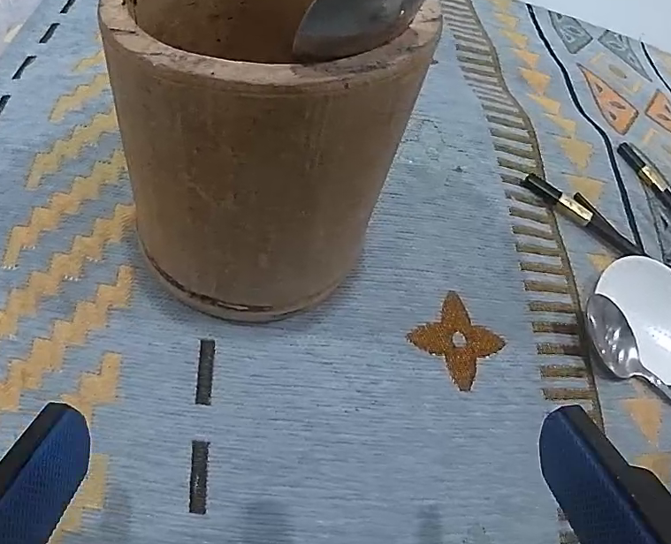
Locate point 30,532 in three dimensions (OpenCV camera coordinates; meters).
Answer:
(-0.053, 0.047, 0.077)

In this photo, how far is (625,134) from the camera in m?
0.328

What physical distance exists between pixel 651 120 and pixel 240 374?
1.144 ft

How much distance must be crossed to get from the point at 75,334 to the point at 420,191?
0.169 metres

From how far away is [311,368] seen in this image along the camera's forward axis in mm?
205

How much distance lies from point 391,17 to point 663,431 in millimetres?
225

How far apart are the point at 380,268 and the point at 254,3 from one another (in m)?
0.121

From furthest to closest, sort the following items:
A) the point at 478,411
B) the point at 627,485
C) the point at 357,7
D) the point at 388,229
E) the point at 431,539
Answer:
the point at 388,229 > the point at 478,411 > the point at 431,539 > the point at 357,7 > the point at 627,485

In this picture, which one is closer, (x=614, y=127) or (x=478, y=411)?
(x=478, y=411)

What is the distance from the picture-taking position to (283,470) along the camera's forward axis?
183mm

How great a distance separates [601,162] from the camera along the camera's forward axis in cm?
30.0

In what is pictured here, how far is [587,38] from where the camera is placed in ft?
1.310

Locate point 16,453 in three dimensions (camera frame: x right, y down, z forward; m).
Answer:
(-0.057, 0.033, 0.082)

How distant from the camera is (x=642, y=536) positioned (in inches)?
2.62

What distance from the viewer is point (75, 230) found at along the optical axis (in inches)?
8.38

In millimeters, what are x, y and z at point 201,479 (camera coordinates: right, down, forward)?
(-46, 73, 176)

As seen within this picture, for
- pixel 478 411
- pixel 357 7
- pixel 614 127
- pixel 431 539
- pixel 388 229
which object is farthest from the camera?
pixel 614 127

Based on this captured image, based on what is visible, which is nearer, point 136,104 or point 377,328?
point 136,104

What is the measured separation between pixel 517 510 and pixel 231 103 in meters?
0.179

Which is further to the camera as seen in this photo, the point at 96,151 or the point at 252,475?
the point at 96,151

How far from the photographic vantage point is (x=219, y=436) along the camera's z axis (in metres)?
0.185

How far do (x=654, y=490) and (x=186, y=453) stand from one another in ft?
0.497

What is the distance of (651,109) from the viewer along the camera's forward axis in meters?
0.360
